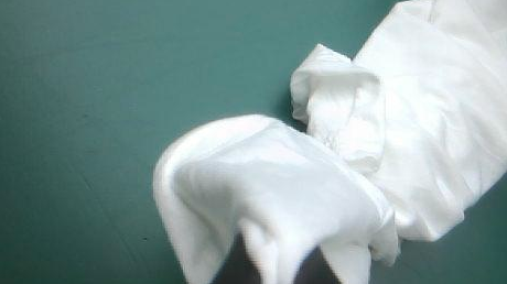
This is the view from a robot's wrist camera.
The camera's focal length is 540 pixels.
jaw tips to the T-shirt at <444, 111> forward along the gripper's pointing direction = 0.220 m.
hand lateral shift for the T-shirt at <444, 111> = 0.107 m to the right.
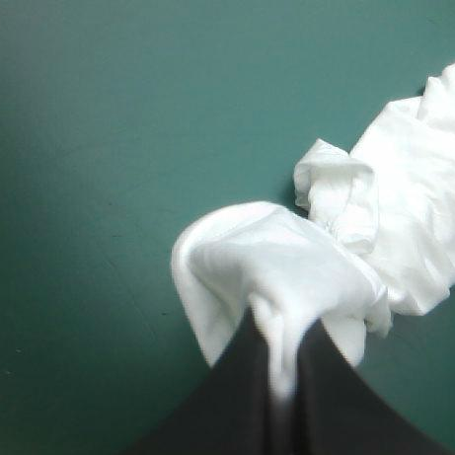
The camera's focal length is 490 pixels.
jaw tips to the T-shirt at <442, 197> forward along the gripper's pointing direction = 0.217 m.
hand lateral shift for the T-shirt at <442, 197> = 0.112 m to the right.
